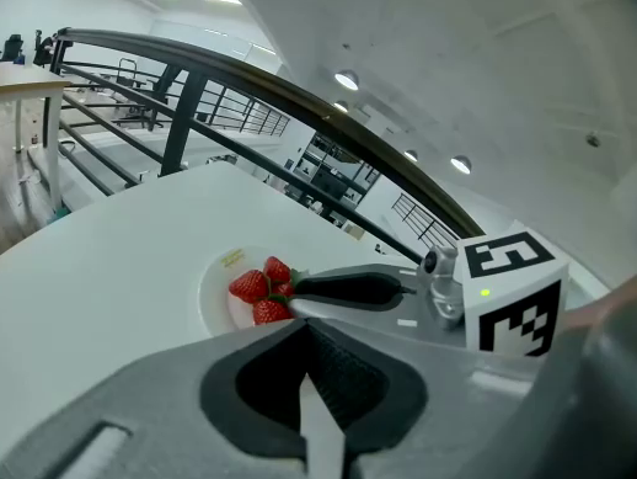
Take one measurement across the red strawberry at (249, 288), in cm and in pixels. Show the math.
Actual size ≈ 3.2 cm
Opposite edges: (237, 296), (266, 278)
Size in pixels = √((266 - 237)² + (296 - 278)²) = 34 px
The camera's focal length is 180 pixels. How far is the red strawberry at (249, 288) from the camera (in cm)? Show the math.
Depth = focal length · actual size / size in pixels = 180 · 3.2 / 34 = 16.9 cm
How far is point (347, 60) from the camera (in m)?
3.85
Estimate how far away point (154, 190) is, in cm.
22.1
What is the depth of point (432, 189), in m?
0.51
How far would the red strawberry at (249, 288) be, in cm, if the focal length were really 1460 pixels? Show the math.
Depth = focal length · actual size / size in pixels = 1460 · 3.2 / 34 = 137.4 cm
